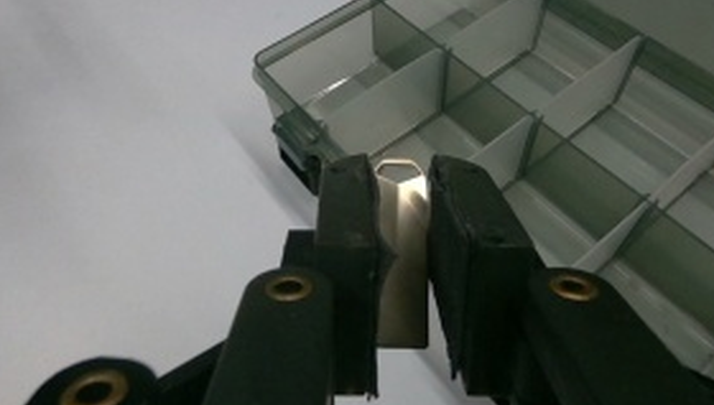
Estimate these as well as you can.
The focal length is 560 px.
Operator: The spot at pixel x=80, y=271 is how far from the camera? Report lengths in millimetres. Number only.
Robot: 228
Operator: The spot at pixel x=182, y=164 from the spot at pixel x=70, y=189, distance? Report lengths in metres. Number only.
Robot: 0.052
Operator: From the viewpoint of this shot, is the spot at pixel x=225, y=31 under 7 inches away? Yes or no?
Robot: no
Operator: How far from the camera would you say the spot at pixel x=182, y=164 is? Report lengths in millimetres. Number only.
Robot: 253
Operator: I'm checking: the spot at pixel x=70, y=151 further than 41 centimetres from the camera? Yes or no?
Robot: no
